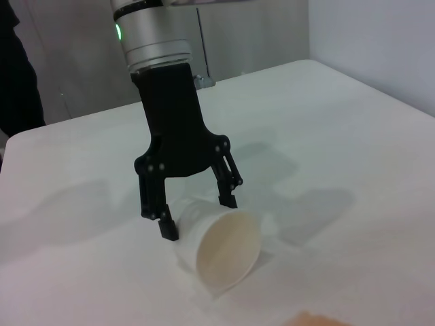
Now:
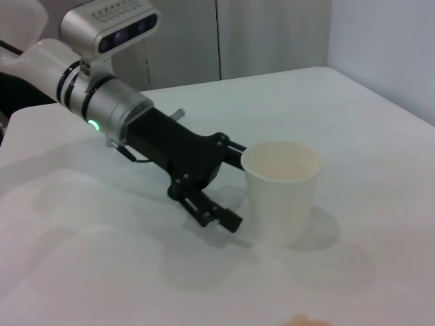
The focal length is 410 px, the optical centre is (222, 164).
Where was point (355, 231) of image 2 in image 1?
[353, 222]
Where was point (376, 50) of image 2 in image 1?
[356, 39]
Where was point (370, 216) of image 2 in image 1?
[365, 205]
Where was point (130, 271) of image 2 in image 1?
[141, 287]
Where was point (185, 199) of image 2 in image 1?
moved
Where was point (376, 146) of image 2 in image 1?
[365, 135]
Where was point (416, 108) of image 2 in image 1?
[400, 92]
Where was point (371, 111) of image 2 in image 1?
[357, 99]
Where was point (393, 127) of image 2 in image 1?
[380, 113]
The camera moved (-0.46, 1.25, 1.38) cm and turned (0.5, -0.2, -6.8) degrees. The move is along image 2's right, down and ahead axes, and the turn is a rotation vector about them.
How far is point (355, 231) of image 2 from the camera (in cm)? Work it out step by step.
In image 1: (353, 222)
Lens distortion: small
Corrected for the turn = (353, 222) rotated by (-0.5, 0.2, 6.8) degrees = (347, 241)
Shift in y = 241 − 231 = 10 px
Pixels from centre = 241 − 164 = 77 px
Depth = (focal length × move down − pixels from centre × move ahead) / shift = (410 × 1.25 − 77 × 1.38) / 10 = (512.5 − 106.26) / 10 = 406.24 / 10 = 40.6 cm
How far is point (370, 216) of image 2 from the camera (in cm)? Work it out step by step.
In image 1: (365, 205)
Lens distortion: small
Corrected for the turn = (365, 205) rotated by (-0.5, 0.2, 6.8) degrees = (361, 225)
Shift in x = 361 − 370 = -9 px, too small to triangulate
Estimated depth ≈ 42.9 cm
